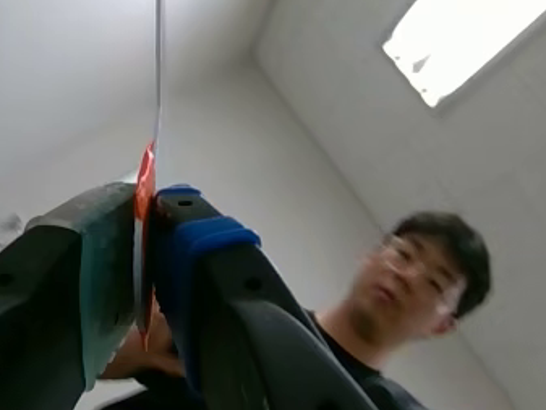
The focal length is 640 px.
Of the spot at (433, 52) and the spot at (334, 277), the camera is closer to the spot at (433, 52).
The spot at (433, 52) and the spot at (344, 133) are 2.0 ft apart.
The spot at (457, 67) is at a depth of 5.8 ft.
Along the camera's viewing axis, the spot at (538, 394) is 7.6 ft out.
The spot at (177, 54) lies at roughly 7.1 ft from the camera.
